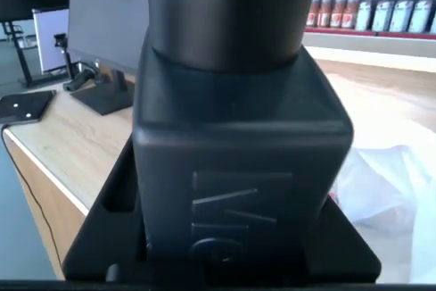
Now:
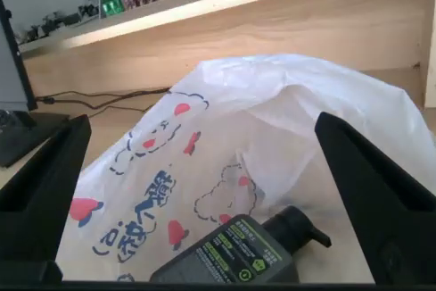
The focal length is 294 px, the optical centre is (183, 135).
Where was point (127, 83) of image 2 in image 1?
hidden
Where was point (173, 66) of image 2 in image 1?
hidden
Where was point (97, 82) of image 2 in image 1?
hidden
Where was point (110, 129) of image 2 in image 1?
hidden
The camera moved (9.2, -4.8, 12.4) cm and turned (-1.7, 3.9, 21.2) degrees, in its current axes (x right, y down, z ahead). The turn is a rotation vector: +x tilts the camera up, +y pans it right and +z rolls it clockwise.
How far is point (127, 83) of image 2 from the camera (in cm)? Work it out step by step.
Same point in image 1: hidden, so can't triangulate
Depth ≈ 62.4 cm
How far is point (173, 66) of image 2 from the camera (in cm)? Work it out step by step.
Same point in image 1: hidden, so can't triangulate
Depth ≈ 52.6 cm
